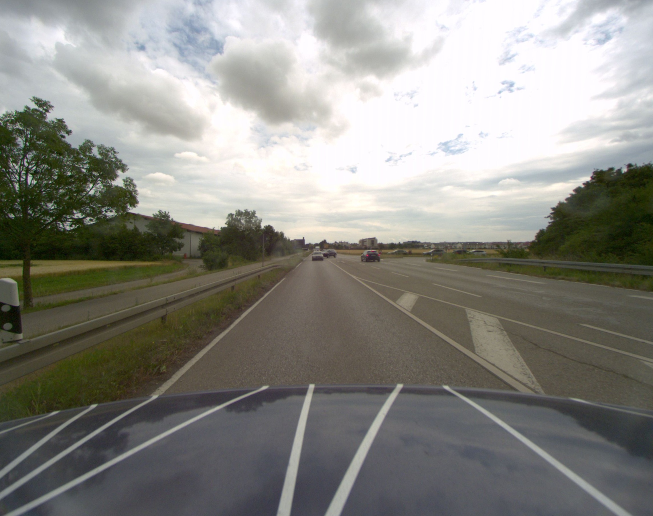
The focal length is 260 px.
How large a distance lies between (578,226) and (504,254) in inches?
203

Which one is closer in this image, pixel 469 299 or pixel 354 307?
pixel 354 307

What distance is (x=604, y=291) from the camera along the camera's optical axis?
9.46 meters

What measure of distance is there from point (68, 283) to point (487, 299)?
84.0 ft

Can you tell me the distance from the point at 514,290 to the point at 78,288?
2350 cm

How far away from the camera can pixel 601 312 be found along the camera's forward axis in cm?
664

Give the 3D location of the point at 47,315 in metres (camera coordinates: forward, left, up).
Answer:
(7.44, 8.50, -1.73)

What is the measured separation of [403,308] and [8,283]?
968 inches

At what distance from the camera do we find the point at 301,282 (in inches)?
540

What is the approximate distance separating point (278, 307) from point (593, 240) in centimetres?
2028

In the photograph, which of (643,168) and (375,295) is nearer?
(375,295)

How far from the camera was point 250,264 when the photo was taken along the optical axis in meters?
32.7

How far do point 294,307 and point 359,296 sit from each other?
266cm

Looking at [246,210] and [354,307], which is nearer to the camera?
[354,307]

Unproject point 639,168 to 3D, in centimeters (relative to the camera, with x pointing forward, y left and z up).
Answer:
(2473, -2766, 796)

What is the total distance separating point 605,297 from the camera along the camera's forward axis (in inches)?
333

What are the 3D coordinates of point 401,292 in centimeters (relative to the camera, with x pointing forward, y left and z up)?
(992, -276, -128)

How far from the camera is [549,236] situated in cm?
2702

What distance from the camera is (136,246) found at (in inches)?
1655

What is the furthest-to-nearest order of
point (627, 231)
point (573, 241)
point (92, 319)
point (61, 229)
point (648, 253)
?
point (573, 241) → point (627, 231) → point (648, 253) → point (61, 229) → point (92, 319)

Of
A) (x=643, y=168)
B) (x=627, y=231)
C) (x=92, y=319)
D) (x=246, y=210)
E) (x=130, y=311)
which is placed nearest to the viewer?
(x=92, y=319)

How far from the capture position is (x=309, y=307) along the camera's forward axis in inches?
304

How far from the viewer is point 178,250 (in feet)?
151
